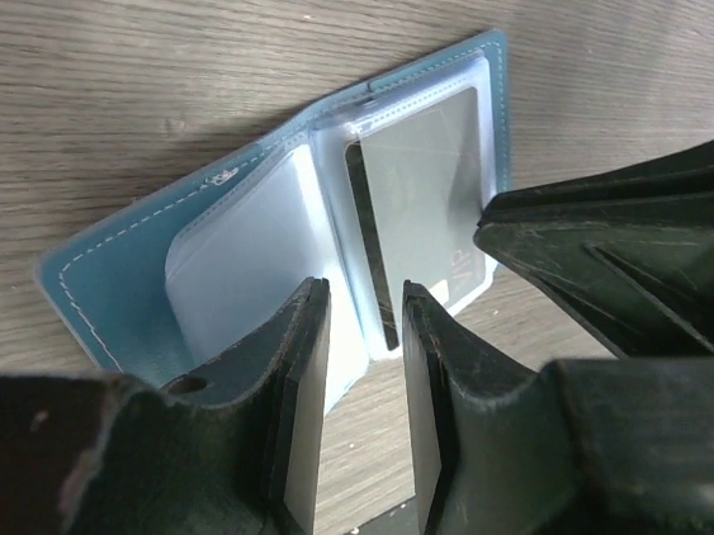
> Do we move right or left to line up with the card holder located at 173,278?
The card holder located at 173,278? left.
